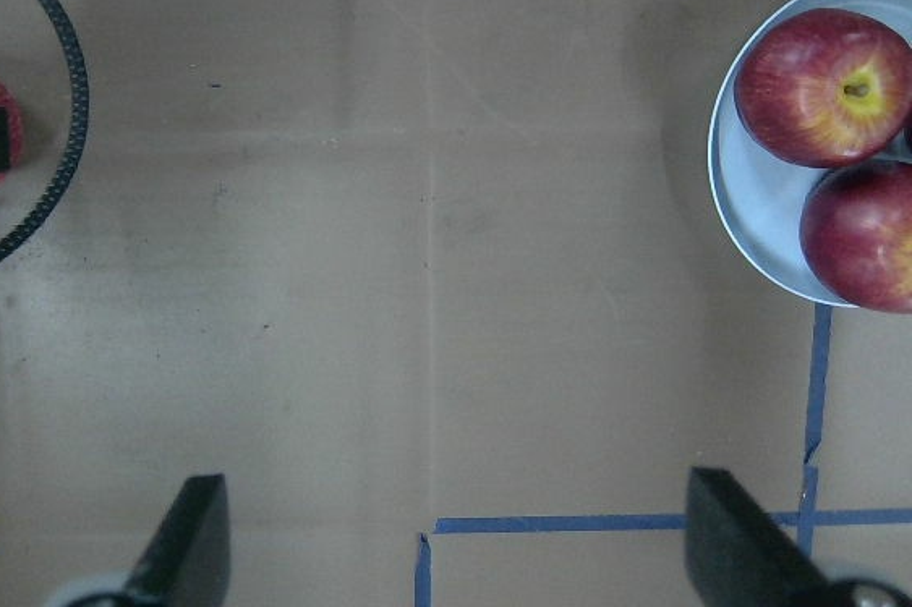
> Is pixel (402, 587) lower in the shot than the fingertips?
Yes
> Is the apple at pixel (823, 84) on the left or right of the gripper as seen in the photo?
Right
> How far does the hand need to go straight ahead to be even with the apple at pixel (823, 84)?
8.1 inches
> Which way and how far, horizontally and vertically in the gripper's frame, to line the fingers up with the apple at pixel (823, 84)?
Right: 7.4 inches and up: 4.0 inches
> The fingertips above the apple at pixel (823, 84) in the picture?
No
